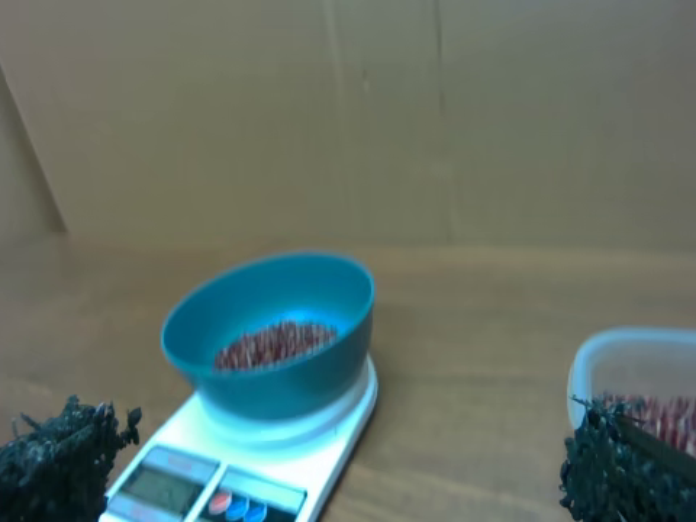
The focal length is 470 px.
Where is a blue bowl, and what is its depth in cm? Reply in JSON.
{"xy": [311, 284], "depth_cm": 44.2}
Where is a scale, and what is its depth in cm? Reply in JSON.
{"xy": [232, 469], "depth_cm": 33.3}
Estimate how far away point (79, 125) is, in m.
0.849
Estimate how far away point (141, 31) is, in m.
0.707
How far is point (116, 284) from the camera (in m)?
0.714
